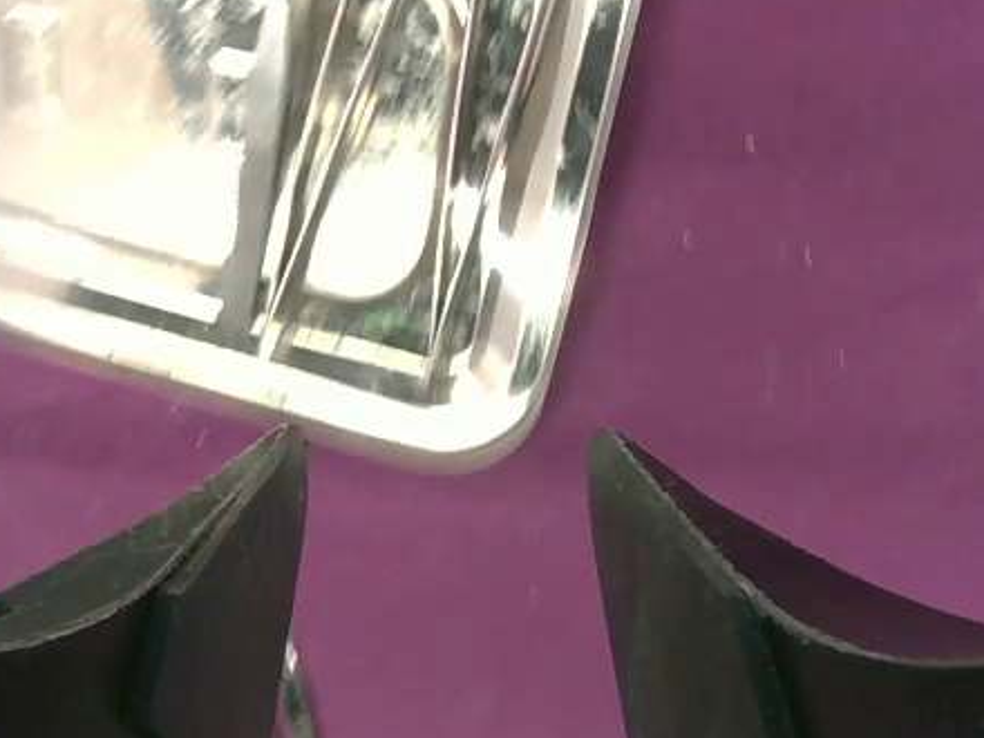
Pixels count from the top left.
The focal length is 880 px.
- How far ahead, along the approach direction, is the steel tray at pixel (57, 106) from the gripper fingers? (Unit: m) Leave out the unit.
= 0.12
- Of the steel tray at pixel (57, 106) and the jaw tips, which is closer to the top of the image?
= the steel tray at pixel (57, 106)
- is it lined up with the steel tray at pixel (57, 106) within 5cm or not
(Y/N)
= N
